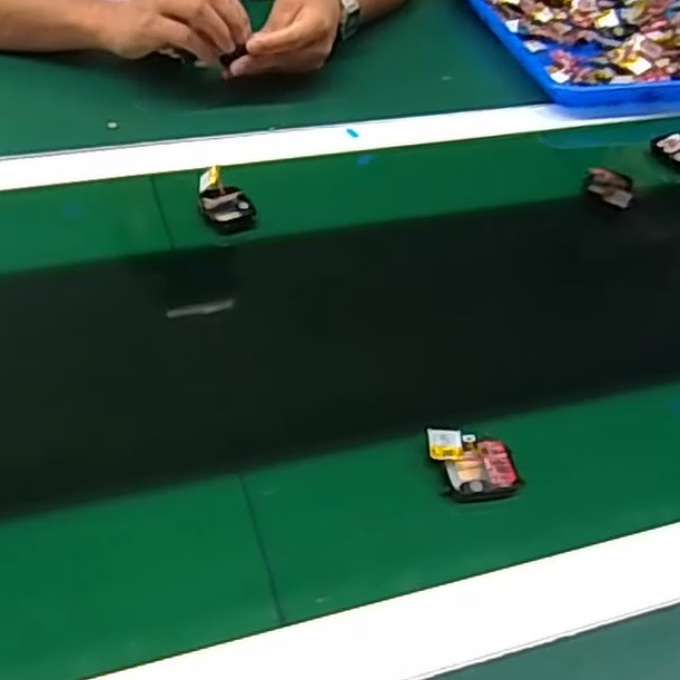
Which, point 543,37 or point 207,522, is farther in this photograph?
point 543,37

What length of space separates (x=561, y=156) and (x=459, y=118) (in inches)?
3.98

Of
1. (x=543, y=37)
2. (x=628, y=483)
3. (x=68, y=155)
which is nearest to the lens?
(x=628, y=483)

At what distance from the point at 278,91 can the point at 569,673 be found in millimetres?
576

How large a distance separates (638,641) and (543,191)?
39.4cm

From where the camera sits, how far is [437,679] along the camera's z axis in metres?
0.378

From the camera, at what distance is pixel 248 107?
0.728m

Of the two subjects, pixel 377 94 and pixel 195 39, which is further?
pixel 377 94

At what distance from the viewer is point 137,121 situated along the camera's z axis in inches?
27.07

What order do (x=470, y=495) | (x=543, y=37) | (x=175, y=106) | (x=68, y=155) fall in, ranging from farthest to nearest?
(x=543, y=37) > (x=175, y=106) > (x=68, y=155) > (x=470, y=495)

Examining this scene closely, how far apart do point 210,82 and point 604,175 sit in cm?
37.9

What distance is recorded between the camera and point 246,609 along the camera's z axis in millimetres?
395

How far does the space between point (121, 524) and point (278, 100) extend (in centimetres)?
47.1

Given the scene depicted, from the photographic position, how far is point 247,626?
0.390 metres

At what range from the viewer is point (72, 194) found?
0.621 m

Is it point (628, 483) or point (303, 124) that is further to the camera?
point (303, 124)

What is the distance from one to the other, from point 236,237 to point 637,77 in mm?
466

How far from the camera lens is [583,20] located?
903mm

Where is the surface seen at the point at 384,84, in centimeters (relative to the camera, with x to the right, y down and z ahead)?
(4.3, -25.5, 78.1)

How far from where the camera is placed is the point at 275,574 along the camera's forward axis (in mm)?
410

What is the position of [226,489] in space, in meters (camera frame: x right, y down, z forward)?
(-0.065, 0.085, 0.438)

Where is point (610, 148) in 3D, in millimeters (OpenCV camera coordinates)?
(254, -180, 749)

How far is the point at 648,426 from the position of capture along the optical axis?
0.526 metres
